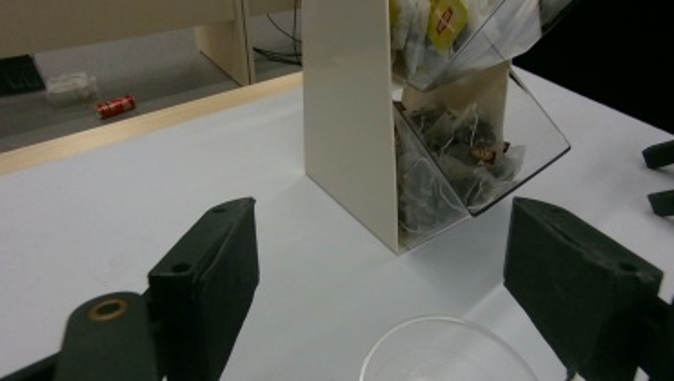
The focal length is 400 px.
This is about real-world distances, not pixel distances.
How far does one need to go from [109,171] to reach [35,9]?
4.204 feet

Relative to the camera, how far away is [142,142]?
404mm

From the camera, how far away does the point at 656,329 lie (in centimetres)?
6.3

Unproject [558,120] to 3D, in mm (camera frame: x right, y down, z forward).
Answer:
(275, -87, 478)

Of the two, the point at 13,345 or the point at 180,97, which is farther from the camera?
the point at 180,97

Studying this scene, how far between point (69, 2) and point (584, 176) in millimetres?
1549

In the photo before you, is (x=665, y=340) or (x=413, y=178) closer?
(x=665, y=340)

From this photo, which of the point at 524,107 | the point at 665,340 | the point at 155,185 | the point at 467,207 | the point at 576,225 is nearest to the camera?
the point at 665,340

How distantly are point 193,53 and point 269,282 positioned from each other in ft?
6.943

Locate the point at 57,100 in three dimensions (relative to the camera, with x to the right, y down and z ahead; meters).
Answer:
(-1.173, -0.378, 1.690)

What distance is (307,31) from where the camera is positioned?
28.3cm

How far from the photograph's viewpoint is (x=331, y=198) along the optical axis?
0.354 meters

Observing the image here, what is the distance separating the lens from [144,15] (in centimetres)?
143.6

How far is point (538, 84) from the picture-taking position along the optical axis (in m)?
0.551

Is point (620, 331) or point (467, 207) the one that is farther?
point (467, 207)

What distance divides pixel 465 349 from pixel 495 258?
0.524 feet

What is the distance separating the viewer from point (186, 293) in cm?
6.7

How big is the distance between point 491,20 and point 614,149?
335 mm

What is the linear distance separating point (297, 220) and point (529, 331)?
0.632 feet

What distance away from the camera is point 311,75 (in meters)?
0.302

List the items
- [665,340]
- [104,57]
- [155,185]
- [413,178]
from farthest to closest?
[104,57] > [155,185] > [413,178] > [665,340]

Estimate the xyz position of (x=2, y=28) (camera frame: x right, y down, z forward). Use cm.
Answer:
(-102.7, -50.0, 125.0)

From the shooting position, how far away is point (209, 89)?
72.08 inches
